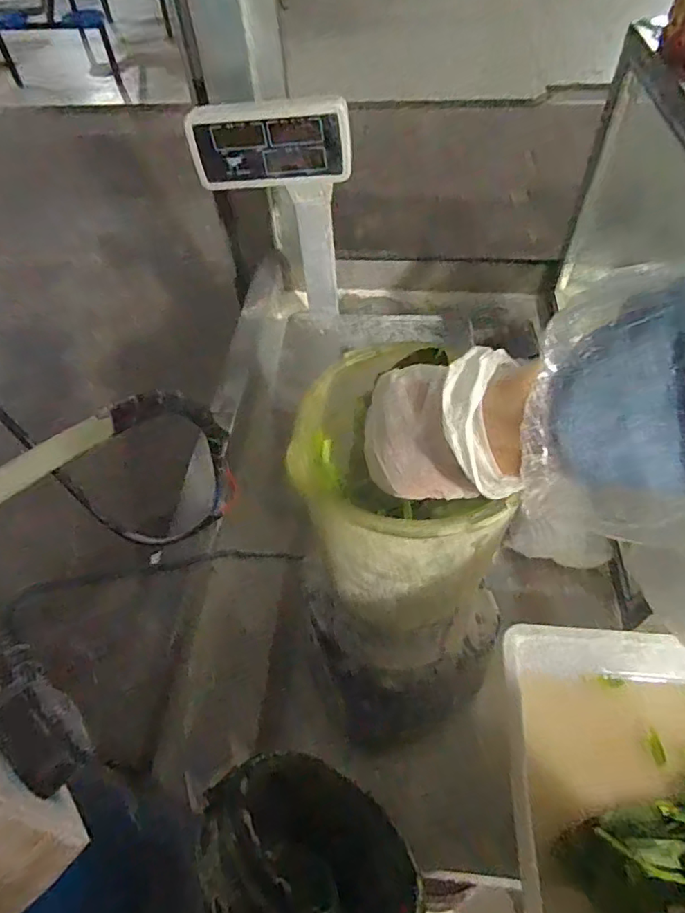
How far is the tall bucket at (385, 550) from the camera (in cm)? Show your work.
Opposite edges: (367, 348), (424, 735)
Real size: about 30.1 cm
Size in the image = sqrt((424 - 367)^2 + (735 - 348)^2) = 391 px
Focal length: about 530 px
Depth = focal length * real size / size in the image = 530 * 30.1 / 391 = 40.8 cm
